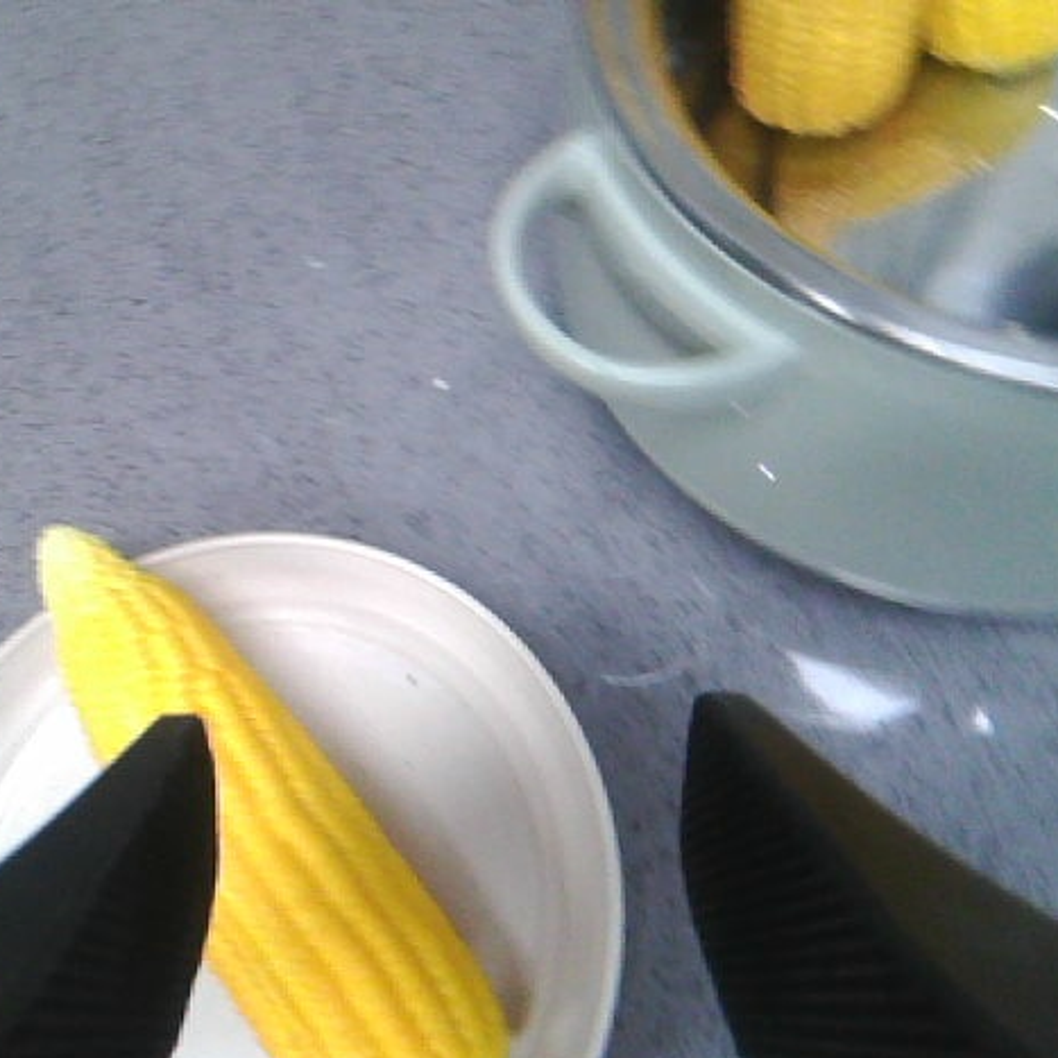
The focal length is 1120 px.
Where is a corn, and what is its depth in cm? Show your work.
Position in the image: (818, 66)
Endpoints: (732, 67), (911, 67)
Size in the image = 911 - 732 = 179 px
True size: about 4.8 cm
Distance = focal length * true size / size in the image = 1120 * 4.8 / 179 = 30.0 cm
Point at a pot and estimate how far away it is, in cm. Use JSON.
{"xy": [929, 395], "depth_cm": 21.7}
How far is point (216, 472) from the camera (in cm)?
36.7
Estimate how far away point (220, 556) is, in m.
0.34
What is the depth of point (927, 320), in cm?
20.9
